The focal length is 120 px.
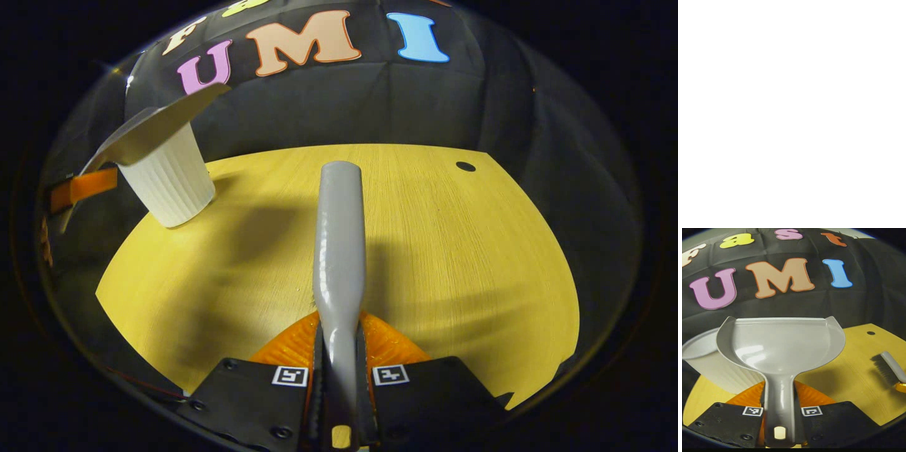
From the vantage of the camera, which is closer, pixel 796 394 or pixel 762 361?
pixel 796 394

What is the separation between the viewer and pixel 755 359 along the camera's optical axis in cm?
16.2

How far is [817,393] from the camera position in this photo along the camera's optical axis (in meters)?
0.106

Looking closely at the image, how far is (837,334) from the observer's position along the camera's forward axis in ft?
0.563

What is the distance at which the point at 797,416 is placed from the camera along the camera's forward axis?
0.224ft

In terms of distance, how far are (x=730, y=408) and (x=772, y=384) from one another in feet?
0.205

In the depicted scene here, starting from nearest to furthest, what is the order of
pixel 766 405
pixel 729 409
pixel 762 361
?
pixel 729 409, pixel 766 405, pixel 762 361

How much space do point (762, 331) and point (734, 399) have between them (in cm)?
13.2

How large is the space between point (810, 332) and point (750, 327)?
0.103 m

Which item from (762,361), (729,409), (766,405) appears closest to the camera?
(729,409)

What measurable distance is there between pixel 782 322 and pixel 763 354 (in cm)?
7.4

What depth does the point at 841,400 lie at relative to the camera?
0.295 m

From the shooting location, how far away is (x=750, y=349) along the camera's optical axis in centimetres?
17.0

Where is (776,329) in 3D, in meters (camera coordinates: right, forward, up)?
(-0.030, 0.192, 0.021)

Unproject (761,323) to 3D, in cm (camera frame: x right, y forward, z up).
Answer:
(-5.7, 19.7, 3.3)

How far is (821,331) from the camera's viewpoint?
193 mm

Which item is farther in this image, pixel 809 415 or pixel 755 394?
pixel 755 394

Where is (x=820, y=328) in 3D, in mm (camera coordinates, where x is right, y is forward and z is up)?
(46, 197, 23)

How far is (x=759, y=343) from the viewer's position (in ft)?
0.580

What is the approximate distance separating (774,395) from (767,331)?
0.388 feet

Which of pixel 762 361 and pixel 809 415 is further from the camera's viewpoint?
pixel 762 361

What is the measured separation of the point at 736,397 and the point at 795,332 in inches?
5.54

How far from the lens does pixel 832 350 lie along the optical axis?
160mm
